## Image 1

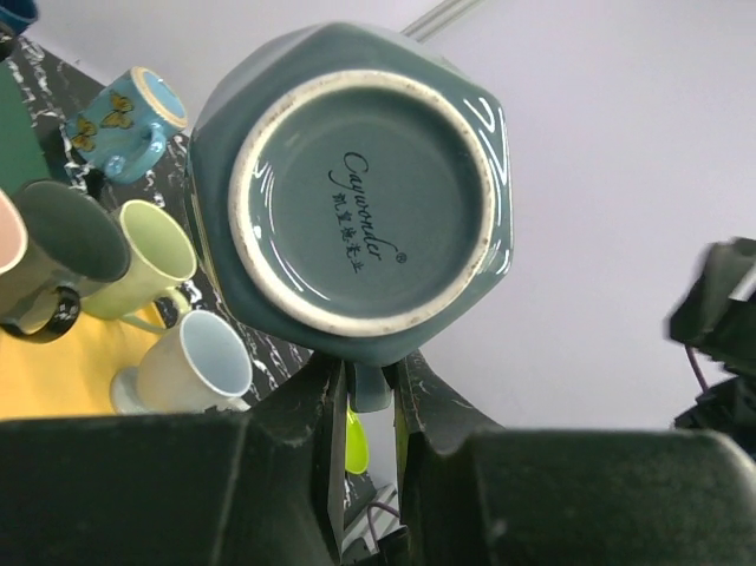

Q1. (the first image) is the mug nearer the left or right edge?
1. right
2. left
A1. 2.

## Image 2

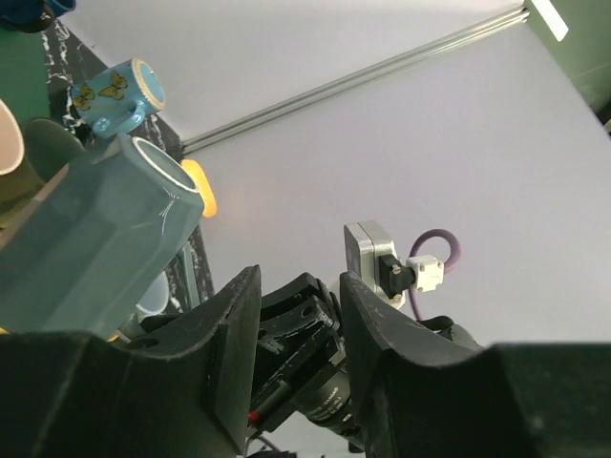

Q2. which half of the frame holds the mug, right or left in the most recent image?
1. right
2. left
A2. 2.

